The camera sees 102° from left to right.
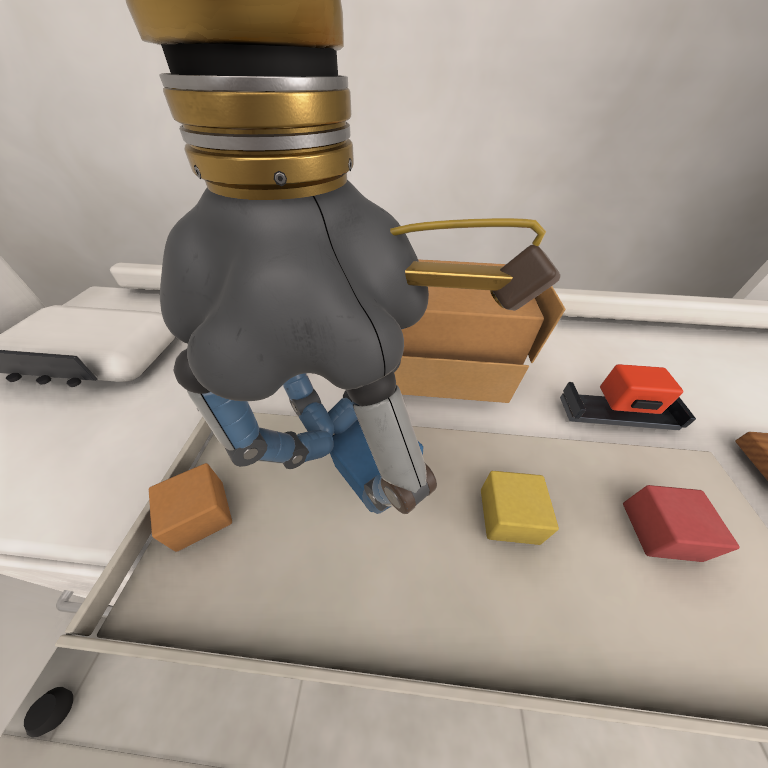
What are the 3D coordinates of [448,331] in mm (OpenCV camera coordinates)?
(79, -64, 376)

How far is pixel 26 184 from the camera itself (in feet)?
4.43

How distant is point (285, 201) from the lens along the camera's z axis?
0.347 feet

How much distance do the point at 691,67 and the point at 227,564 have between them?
169.5 centimetres

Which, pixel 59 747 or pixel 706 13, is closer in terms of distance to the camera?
pixel 59 747

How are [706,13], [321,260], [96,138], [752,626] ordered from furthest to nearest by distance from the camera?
[96,138] > [706,13] > [752,626] > [321,260]

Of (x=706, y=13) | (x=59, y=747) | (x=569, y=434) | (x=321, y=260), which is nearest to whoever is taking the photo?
(x=321, y=260)

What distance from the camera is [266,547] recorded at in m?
0.33

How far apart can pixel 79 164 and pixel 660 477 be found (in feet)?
6.94

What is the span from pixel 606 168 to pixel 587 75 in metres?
0.30

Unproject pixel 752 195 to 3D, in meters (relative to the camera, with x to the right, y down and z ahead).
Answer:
(1.362, -0.697, 1.134)

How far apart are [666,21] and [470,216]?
26.96 inches

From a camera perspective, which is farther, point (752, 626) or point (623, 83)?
point (623, 83)

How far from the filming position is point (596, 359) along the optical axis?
57.7 centimetres

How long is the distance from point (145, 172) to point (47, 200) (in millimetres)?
553

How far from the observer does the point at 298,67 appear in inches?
3.42

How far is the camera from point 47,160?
1.27 metres

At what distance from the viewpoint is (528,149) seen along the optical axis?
3.611 ft

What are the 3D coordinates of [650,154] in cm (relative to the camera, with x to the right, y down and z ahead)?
(93.7, -80.7, 107.9)

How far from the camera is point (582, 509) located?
14.49 inches

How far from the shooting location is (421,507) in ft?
1.20

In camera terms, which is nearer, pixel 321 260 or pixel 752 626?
pixel 321 260

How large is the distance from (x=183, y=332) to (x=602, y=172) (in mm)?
1531
